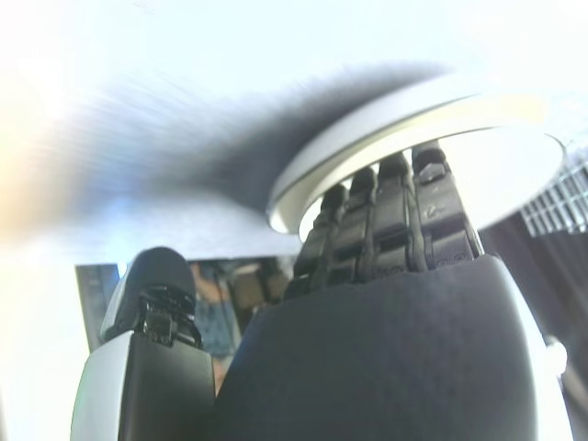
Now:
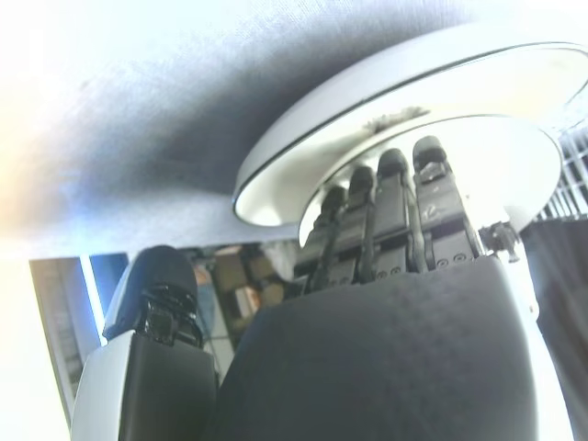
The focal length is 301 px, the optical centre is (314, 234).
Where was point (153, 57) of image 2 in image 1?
[223, 106]
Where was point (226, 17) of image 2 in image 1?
[275, 80]
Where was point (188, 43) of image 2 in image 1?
[247, 97]
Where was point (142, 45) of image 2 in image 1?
[217, 99]
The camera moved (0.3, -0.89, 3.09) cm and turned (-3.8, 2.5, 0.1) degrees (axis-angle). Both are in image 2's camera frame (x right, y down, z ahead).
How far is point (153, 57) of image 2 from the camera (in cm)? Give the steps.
In image 1: (223, 106)
Lens distortion: small
Corrected for the turn = (223, 106) rotated by (3.8, -2.5, -0.1) degrees = (205, 80)
Disparity in x = 205 - 153 = 52 px
Pixels from centre = 205 - 314 = -109 px
Depth = (focal length * move right - pixels from centre * move ahead) / disparity = (301 * 0.3 - (-109) * 3.09) / 52 = (90.3 - (-336.81)) / 52 = 427.11 / 52 = 8.2 cm
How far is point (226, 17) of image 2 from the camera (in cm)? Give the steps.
In image 1: (275, 80)
Lens distortion: small
Corrected for the turn = (275, 80) rotated by (3.8, -2.5, -0.1) degrees = (260, 53)
Disparity in y = 53 - 17 = 36 px
Pixels from centre = 53 - 234 = -181 px
Depth = (focal length * move down - pixels from centre * move ahead) / disparity = (301 * (-0.89) - (-181) * 3.09) / 36 = (-267.89 - (-559.29)) / 36 = 291.4 / 36 = 8.1 cm
